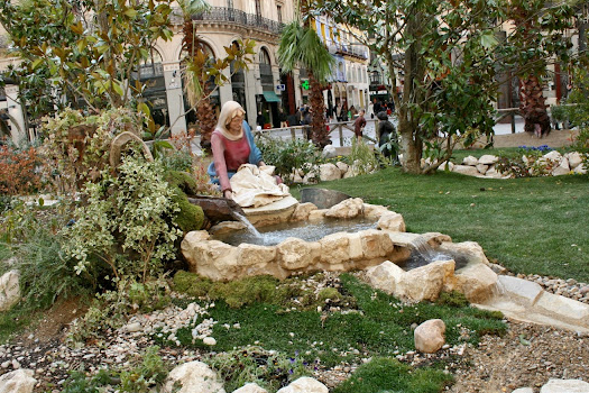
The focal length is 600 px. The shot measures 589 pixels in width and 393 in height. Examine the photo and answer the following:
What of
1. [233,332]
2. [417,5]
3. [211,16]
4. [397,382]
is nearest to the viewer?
[397,382]

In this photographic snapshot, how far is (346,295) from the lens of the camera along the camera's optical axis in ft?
16.1

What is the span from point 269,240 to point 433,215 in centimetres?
293

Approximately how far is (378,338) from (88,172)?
118 inches

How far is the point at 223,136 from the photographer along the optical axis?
22.6 feet

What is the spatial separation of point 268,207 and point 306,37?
838 cm

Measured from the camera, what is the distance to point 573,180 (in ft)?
34.2

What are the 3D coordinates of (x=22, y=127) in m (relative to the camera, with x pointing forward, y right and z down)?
(33.26, -14.63, -3.71)

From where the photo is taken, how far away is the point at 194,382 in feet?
12.0

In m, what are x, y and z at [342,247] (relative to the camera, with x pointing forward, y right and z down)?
(5.43, 0.44, 0.46)

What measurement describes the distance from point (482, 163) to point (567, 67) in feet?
10.2

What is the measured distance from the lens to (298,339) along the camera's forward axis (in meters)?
4.31

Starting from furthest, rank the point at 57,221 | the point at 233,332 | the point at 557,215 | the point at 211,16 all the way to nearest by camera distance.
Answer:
1. the point at 211,16
2. the point at 557,215
3. the point at 57,221
4. the point at 233,332

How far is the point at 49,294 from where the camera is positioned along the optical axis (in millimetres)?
5077

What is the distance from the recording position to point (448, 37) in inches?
407

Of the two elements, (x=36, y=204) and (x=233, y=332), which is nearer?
(x=233, y=332)

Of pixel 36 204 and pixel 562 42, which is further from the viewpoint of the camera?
pixel 562 42

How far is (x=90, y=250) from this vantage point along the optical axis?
5.02m

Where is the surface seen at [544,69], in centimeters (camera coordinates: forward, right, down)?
(1084, 454, -231)

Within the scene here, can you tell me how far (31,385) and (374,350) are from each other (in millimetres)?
2250

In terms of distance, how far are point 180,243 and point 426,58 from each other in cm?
585

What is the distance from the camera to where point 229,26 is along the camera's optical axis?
3538 cm

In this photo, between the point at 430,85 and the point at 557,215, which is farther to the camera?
the point at 430,85
